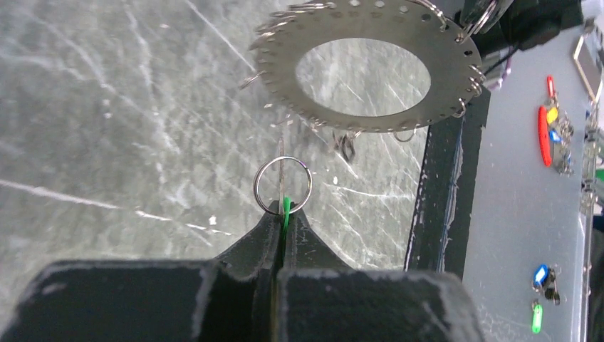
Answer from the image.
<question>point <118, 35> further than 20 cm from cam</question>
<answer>yes</answer>
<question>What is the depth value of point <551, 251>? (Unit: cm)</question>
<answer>Roughly 58.9 cm.</answer>
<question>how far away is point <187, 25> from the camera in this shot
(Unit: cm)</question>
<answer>Around 27.9 cm.</answer>
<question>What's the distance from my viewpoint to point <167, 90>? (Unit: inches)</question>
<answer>10.5 in.</answer>
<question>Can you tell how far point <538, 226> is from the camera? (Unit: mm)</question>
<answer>570 mm, roughly.</answer>
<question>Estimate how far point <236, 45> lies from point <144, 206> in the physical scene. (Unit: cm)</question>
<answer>Just about 17.3 cm.</answer>
